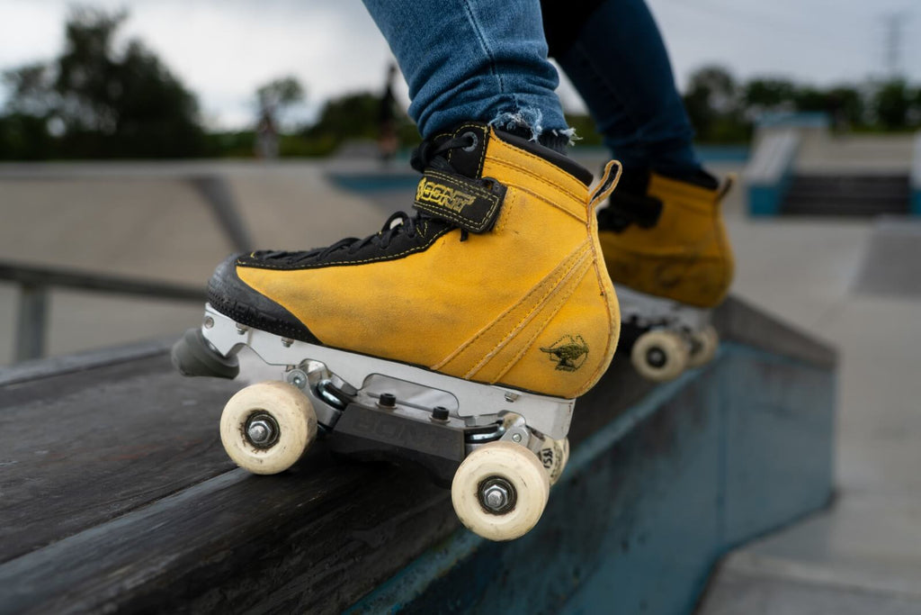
How far is the black toe cap @ (252, 304) from where the picture was taken? No need to be exact. Use a full sentence.
Answer:
The black toe cap @ (252, 304) appears at a camera distance of 67 cm.
what is distance of the metal skate plate @ (365, 368) to the camera
No need to be exact. Use a full sentence.
Answer:
The range from the camera to the metal skate plate @ (365, 368) is 67 cm.
What's the distance from my viewpoint to the spot at pixel (272, 312)? No need to be exact. Use a full sentence.
Answer:
From the lens, the spot at pixel (272, 312) is about 67 cm away.
